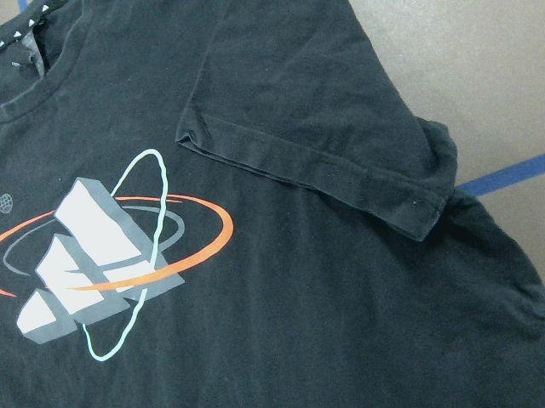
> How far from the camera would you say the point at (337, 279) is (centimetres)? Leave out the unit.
24.3
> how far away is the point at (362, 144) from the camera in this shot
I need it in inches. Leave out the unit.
8.6
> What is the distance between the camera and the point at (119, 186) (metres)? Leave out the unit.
0.305
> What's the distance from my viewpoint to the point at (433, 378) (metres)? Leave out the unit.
0.219
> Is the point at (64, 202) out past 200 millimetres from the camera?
yes
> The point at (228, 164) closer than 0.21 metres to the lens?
no
